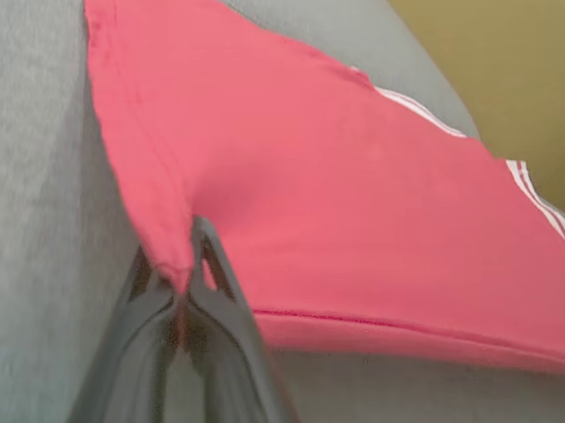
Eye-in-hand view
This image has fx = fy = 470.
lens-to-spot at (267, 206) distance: 17.4 cm
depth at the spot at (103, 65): 17.7 cm
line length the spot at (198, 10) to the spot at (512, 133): 70.1 cm
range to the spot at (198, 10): 26.7 cm
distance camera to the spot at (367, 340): 15.1 cm
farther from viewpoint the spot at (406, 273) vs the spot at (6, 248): the spot at (406, 273)
